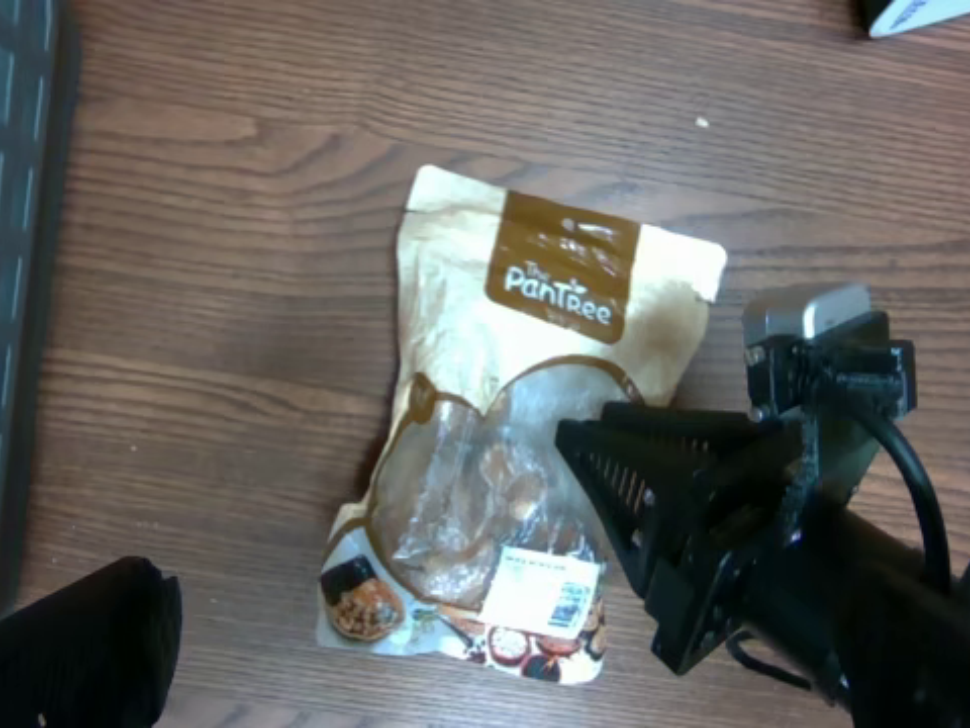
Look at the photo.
claw tip to the white sticker located at <544, 583> distance: 21.6 centimetres
range to the packet located at <556, 294> from gripper tips: 23.4 centimetres
